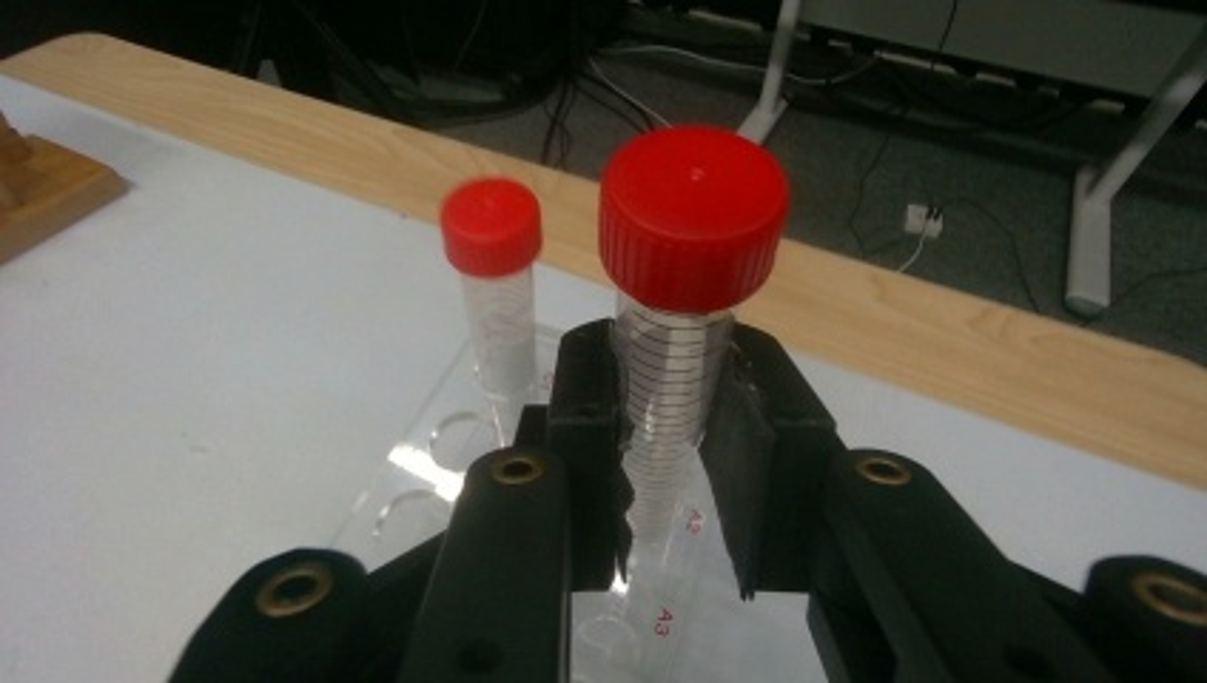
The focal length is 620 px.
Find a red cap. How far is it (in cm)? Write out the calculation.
Pixel: (693, 192)
Opposite edges: (694, 126), (694, 311)
Size in pixels = 311 - 126 = 185 px
Real size ~ 1.8 cm
Distance from the camera = focal length * real size / size in pixels = 620 * 1.8 / 185 = 6.0 cm
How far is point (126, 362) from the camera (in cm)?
25.8
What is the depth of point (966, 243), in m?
1.271
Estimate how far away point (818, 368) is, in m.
0.264
